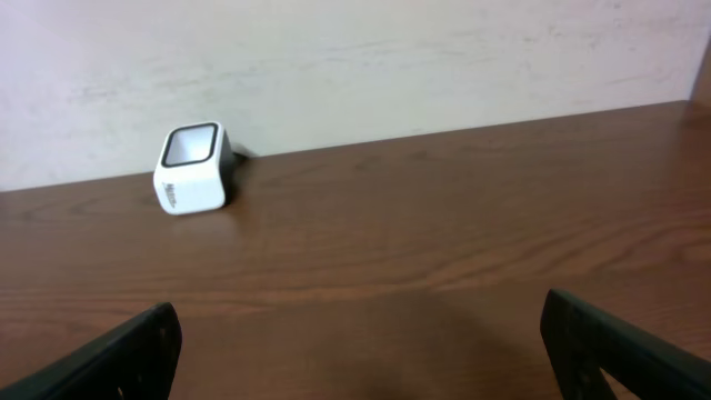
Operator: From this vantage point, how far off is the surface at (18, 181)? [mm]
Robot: 635 millimetres
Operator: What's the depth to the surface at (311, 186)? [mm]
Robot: 516 millimetres
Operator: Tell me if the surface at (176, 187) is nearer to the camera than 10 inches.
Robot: No
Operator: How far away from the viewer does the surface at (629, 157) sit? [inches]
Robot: 18.4 inches
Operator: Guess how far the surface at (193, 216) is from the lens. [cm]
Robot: 48.9 centimetres
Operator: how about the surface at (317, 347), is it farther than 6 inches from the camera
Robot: Yes
